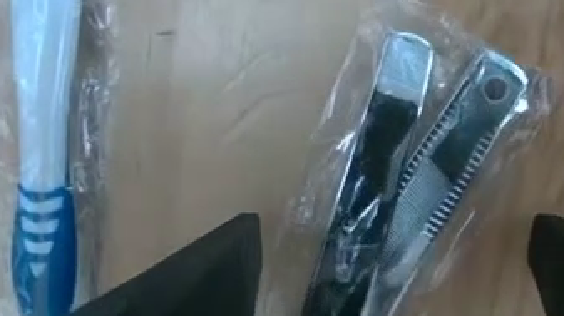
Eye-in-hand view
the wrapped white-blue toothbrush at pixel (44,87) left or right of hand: left
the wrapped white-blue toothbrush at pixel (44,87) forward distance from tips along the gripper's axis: 6 millimetres
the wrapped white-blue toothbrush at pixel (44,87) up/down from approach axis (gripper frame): up: 29 millimetres
